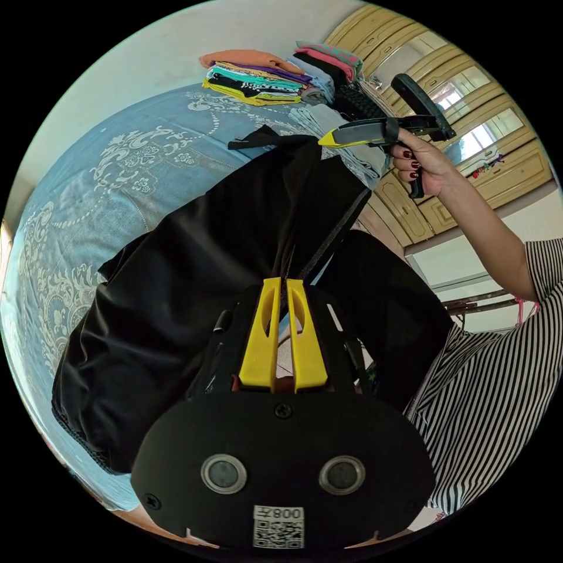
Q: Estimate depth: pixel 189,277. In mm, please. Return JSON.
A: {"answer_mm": 225}
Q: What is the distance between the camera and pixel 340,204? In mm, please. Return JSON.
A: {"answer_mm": 387}
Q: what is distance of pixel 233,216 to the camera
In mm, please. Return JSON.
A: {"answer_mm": 256}
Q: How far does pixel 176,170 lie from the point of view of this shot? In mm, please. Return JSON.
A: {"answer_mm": 265}
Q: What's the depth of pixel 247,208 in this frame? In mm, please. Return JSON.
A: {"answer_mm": 267}
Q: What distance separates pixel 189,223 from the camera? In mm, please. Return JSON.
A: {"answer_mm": 228}
